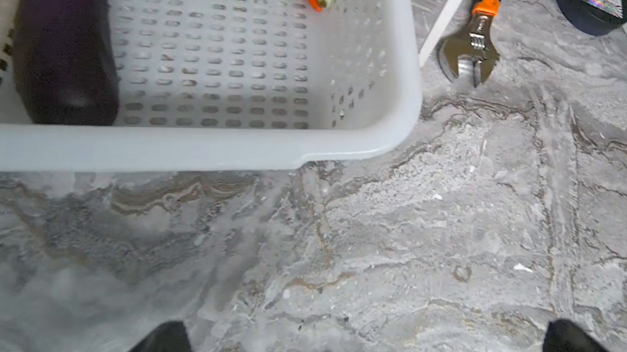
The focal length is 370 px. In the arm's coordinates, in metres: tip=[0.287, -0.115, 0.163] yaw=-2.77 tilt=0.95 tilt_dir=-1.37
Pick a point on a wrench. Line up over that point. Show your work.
Wrench: at (478, 22)
Spot straight below the gripper: (306, 338)
Gap right in the image ≈ 0.148 m
Gap up in the image ≈ 0.253 m
Image right, in the arm's axes = (cos(yaw), sin(yaw)) = (cos(-2.77), sin(-2.77)) = (-0.932, -0.363)
Image up, in the arm's axes = (-sin(yaw), cos(yaw)) = (0.363, -0.932)
Move = gap right × image right + gap up × image up = 0.148 × (-0.932, -0.363) + 0.253 × (0.363, -0.932) = (-0.046, -0.290) m
Goal = tip + move = (0.287, -0.115) + (-0.046, -0.290) = (0.241, -0.405) m
Length of the move = √((-0.046)² + (-0.290)²) = 0.294 m
Lined up already (within 0.02 m)? 0.294 ≥ 0.02, so no
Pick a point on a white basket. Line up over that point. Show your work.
White basket: at (134, 151)
Spot straight below the gripper: (306, 338)
Gap right in the image ≈ -0.081 m
Gap up in the image ≈ 0.064 m
Image right, in the arm's axes = (cos(yaw), sin(yaw)) = (cos(-2.77), sin(-2.77)) = (-0.932, -0.363)
Image up, in the arm's axes = (-sin(yaw), cos(yaw)) = (0.363, -0.932)
Move = gap right × image right + gap up × image up = -0.081 × (-0.932, -0.363) + 0.064 × (0.363, -0.932) = (0.099, -0.030) m
Goal = tip + move = (0.287, -0.115) + (0.099, -0.030) = (0.386, -0.145) m
Length of the move = √(0.099² + (-0.030)²) = 0.103 m
Lined up already (within 0.02 m)? 0.103 ≥ 0.02, so no
